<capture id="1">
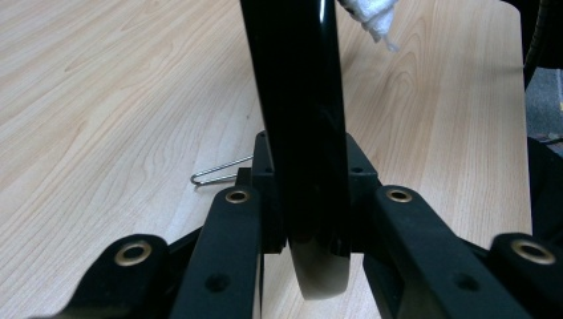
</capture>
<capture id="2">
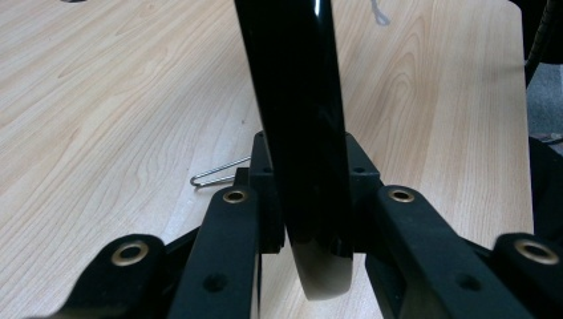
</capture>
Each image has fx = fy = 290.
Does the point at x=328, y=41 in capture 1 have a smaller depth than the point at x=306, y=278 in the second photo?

yes

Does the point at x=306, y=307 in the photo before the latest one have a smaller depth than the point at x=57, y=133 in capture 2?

yes

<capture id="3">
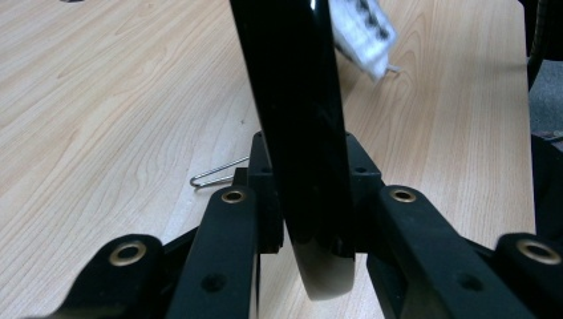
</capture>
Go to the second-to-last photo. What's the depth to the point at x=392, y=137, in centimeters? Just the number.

24.9

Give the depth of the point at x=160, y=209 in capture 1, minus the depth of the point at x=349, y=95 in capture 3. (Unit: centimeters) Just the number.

-6.9

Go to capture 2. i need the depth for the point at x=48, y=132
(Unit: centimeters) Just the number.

23.5

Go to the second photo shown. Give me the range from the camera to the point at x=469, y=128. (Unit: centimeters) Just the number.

25.9

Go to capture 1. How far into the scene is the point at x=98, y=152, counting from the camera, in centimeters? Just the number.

22.5

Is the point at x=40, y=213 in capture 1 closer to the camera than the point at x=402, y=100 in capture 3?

yes

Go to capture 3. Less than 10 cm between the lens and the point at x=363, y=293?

no

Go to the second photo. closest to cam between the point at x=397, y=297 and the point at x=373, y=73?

point at x=397, y=297

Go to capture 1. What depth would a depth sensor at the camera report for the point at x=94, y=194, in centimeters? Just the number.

20.6

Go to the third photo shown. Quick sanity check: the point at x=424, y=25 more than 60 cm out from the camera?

no

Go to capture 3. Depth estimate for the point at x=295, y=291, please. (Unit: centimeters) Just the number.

17.8

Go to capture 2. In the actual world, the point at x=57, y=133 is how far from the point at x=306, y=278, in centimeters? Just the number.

24.8

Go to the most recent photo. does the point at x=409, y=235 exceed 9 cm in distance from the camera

no

